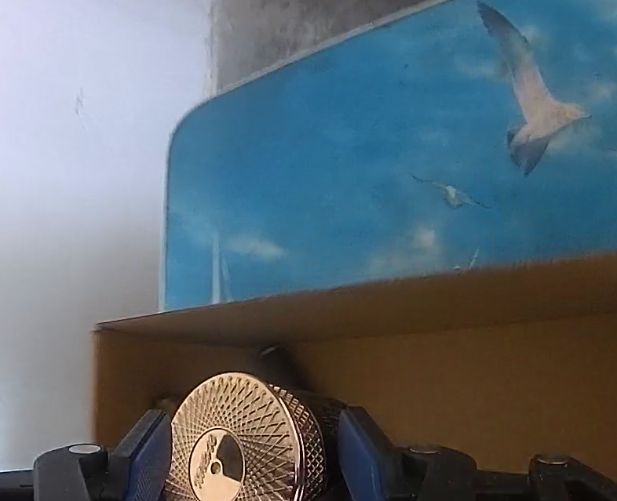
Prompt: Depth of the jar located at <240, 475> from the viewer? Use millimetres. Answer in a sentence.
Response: It's roughly 126 mm from the lens.

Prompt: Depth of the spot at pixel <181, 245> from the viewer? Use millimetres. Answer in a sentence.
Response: It's roughly 416 mm from the lens.

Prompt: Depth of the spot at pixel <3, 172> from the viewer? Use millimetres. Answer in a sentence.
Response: It's roughly 779 mm from the lens.

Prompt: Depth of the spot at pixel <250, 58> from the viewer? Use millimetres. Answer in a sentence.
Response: It's roughly 1067 mm from the lens.

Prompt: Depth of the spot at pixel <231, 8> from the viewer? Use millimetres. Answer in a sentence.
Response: It's roughly 1128 mm from the lens.

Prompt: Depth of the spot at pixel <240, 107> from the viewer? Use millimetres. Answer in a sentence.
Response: It's roughly 403 mm from the lens.

